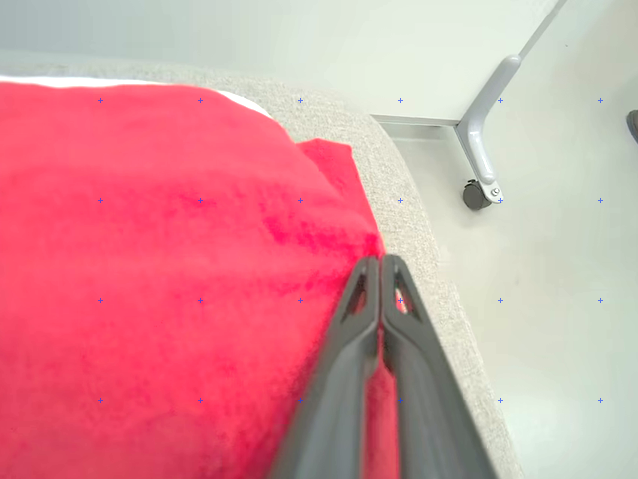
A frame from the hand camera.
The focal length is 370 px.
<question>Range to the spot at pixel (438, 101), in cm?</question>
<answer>about 70.8 centimeters</answer>
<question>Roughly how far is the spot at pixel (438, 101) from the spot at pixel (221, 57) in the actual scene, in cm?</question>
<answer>about 40.6 centimeters</answer>
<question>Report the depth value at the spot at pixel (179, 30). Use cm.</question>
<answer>about 51.1 centimeters</answer>
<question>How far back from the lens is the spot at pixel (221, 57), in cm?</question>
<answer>about 55.5 centimeters</answer>
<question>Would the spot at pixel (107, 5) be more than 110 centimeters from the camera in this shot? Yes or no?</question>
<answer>no</answer>
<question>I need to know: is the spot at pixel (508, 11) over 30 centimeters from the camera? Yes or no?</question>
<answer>yes</answer>
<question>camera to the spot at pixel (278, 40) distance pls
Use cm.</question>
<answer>about 54.8 centimeters</answer>
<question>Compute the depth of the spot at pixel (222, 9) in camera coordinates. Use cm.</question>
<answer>about 49.5 centimeters</answer>
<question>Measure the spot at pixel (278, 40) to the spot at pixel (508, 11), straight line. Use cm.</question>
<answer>about 37.0 centimeters</answer>
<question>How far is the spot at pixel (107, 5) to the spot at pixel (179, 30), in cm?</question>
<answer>about 8.2 centimeters</answer>
